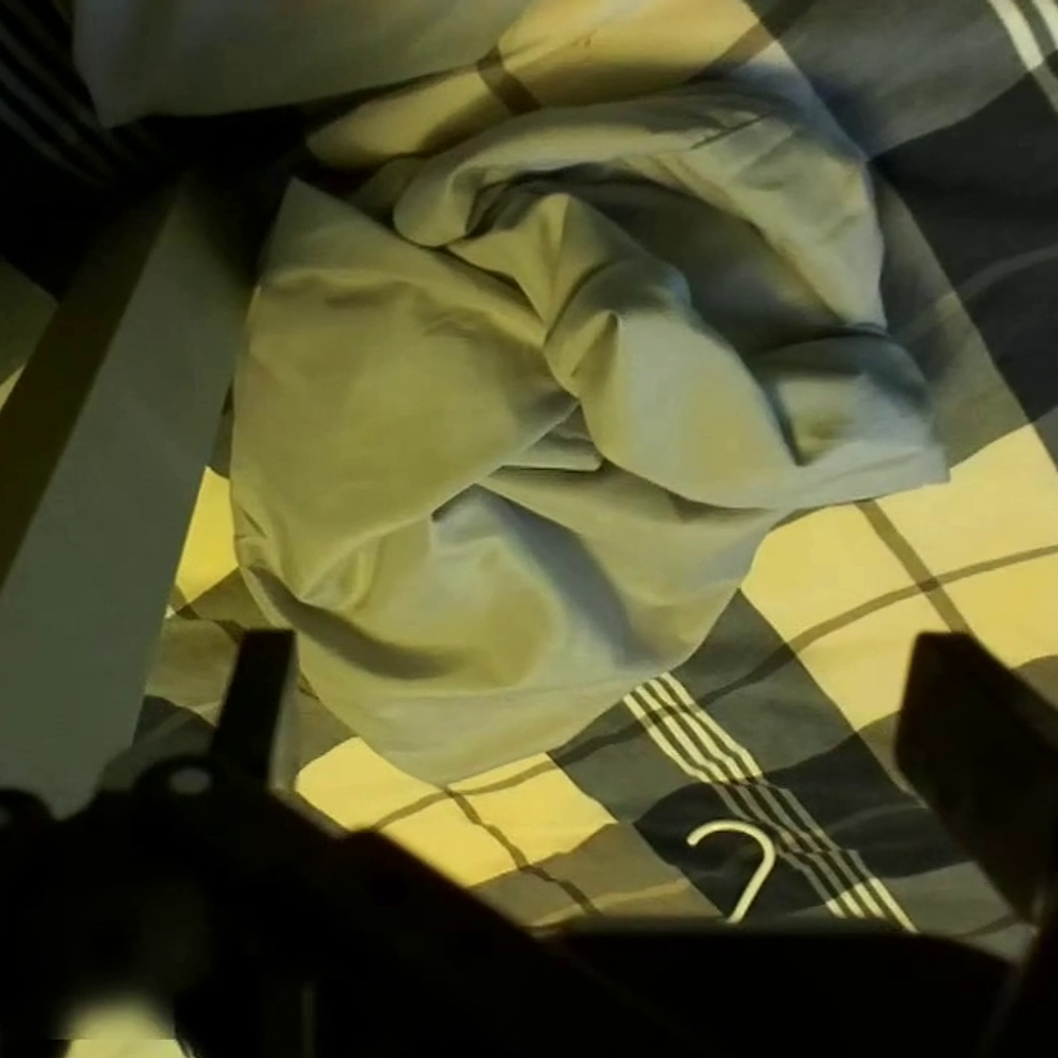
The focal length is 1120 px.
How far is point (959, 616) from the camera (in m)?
0.57
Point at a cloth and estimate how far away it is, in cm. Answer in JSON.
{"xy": [574, 372], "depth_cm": 39.3}
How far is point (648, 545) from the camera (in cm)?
45.8
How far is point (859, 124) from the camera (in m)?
0.43
